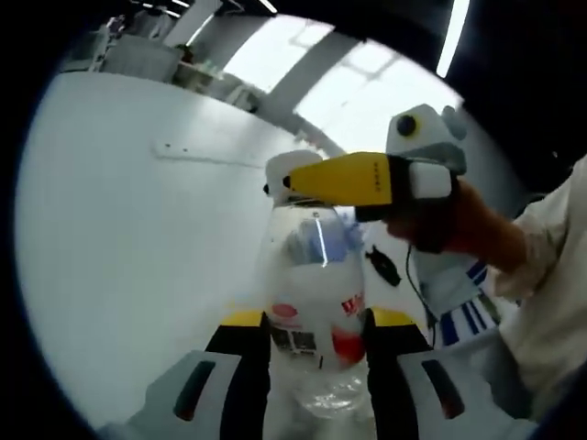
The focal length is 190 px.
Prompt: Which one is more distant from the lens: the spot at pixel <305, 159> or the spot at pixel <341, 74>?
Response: the spot at pixel <341, 74>

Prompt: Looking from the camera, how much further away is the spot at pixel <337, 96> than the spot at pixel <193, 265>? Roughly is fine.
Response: around 2130 millimeters

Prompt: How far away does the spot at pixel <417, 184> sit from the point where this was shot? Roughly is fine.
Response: around 93 millimeters

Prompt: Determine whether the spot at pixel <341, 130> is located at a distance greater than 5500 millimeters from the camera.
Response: no

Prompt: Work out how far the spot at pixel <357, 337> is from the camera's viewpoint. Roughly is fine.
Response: around 89 millimeters

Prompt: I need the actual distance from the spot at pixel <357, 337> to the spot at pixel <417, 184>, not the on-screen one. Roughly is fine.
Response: around 88 millimeters

